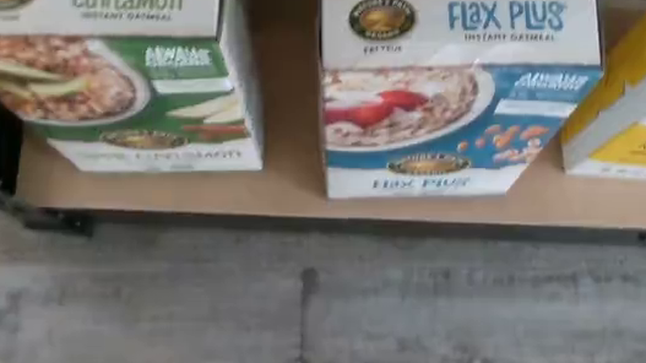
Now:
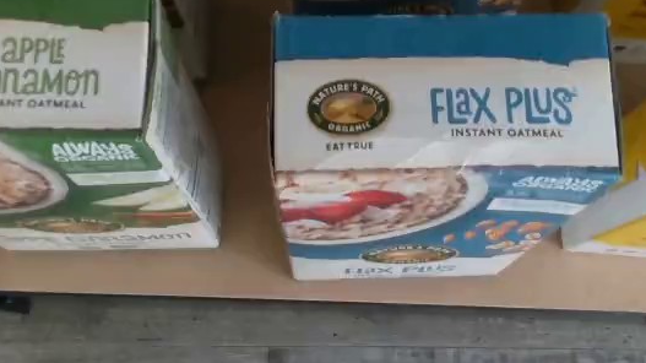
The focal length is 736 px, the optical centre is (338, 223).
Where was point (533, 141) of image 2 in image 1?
[531, 44]
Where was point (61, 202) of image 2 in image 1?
[141, 112]
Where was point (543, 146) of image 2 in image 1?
[539, 48]
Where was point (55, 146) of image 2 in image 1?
[149, 50]
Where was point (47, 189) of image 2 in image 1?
[132, 97]
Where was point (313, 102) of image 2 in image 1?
[353, 14]
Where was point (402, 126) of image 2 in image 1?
[425, 33]
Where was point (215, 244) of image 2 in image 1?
[259, 167]
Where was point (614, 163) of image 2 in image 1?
[597, 62]
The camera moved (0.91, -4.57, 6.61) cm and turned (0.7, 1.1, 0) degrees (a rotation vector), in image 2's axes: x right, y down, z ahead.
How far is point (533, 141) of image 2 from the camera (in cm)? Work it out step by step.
In image 1: (531, 44)
Lens distortion: small
Corrected for the turn = (531, 44) rotated by (-0.7, -1.1, 0) degrees = (515, 54)
Disparity in y = 54 - 141 = -87 px
Pixels from centre = 54 - 223 = -169 px
Depth = (focal length * move down - pixels from centre * move ahead) / disparity = (736 * (-4.57) - (-169) * 6.61) / (-87) = (-3363.52 - (-1117.09)) / (-87) = -2246.43 / (-87) = 25.8 cm
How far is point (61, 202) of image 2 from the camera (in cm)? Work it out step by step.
In image 1: (141, 112)
Lens distortion: small
Corrected for the turn = (141, 112) rotated by (-0.7, -1.1, 0) degrees = (126, 121)
Disparity in y = 121 - 202 = -81 px
Pixels from centre = 121 - 223 = -102 px
Depth = (focal length * move down - pixels from centre * move ahead) / disparity = (736 * (-4.57) - (-102) * 6.61) / (-81) = (-3363.52 - (-674.22)) / (-81) = -2689.3 / (-81) = 33.2 cm
